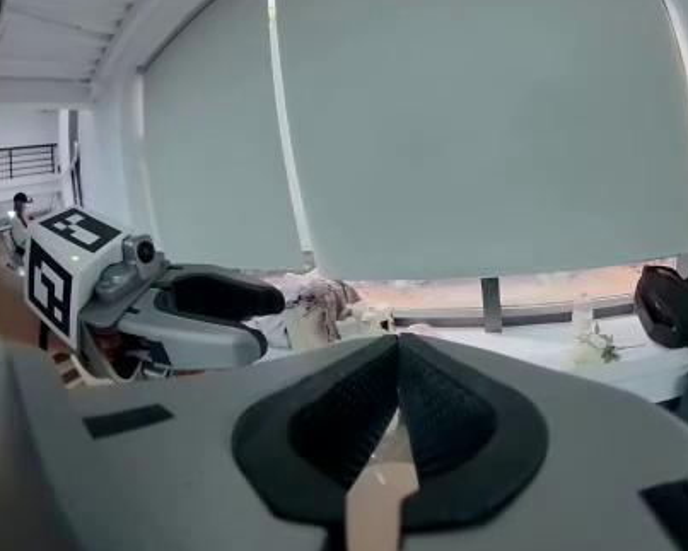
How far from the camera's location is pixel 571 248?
0.710m

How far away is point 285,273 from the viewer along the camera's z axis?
1.437 metres

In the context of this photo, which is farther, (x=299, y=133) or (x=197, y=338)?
(x=299, y=133)

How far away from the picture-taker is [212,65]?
1225 millimetres

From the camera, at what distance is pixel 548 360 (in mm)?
781

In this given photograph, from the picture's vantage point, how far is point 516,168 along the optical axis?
0.702m

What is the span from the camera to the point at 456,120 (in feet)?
2.421

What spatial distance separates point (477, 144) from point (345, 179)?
0.568 meters

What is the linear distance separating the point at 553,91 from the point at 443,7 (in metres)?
0.530

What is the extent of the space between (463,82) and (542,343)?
1.074m

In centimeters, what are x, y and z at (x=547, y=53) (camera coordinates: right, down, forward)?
(66.2, -71.9, 47.5)

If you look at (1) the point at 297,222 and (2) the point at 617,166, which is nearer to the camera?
(2) the point at 617,166

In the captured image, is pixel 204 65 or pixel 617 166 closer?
pixel 617 166

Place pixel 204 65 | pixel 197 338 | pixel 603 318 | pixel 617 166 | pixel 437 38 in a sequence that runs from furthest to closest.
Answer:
1. pixel 204 65
2. pixel 603 318
3. pixel 437 38
4. pixel 617 166
5. pixel 197 338

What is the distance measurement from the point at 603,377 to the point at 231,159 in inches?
79.76

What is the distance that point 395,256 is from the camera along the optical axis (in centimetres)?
108.9

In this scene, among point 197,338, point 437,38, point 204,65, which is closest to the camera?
point 197,338

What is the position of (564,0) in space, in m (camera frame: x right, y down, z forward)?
(0.722, -0.909, 0.341)

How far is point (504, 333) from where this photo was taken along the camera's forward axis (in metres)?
1.016

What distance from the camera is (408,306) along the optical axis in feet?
4.576

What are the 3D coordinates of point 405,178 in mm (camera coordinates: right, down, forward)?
(233, -374, 926)

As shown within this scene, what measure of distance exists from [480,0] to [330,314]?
142.0 centimetres

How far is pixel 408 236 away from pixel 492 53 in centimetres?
77.9
